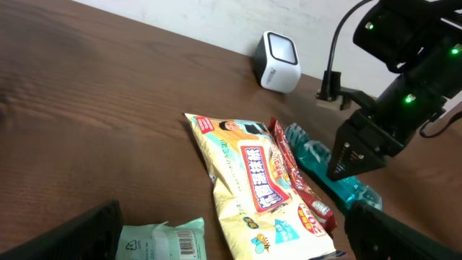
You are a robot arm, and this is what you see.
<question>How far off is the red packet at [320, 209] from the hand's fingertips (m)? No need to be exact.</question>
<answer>0.22 m</answer>
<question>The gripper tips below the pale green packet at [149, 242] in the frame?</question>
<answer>no</answer>
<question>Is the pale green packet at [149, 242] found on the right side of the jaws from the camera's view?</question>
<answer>no</answer>
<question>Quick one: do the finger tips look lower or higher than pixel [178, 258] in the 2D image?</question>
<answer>higher</answer>
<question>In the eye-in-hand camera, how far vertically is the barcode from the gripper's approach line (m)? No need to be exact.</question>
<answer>0.10 m down</answer>
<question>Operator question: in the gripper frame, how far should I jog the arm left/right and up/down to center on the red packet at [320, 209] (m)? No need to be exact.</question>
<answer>0.10 m right / 0.14 m down</answer>
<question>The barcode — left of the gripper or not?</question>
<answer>yes</answer>
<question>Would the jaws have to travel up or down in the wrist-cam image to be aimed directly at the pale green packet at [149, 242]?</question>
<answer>down</answer>
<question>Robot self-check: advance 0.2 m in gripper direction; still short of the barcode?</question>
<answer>no</answer>
